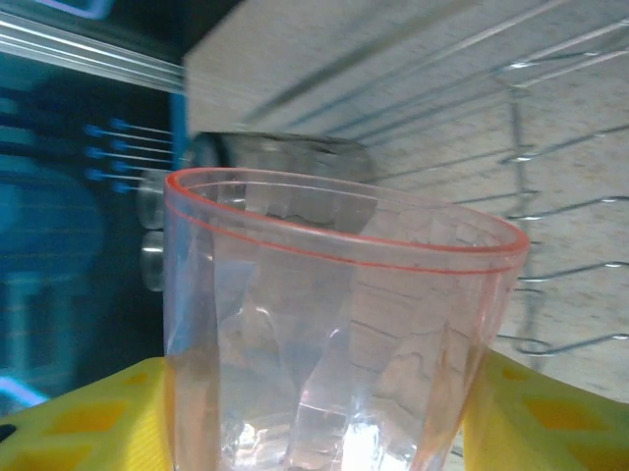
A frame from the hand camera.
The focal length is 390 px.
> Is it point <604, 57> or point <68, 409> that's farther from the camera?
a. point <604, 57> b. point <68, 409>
a.
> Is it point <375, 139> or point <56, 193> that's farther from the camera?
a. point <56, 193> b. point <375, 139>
a.
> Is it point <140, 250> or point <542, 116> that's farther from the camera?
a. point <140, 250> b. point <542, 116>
a.
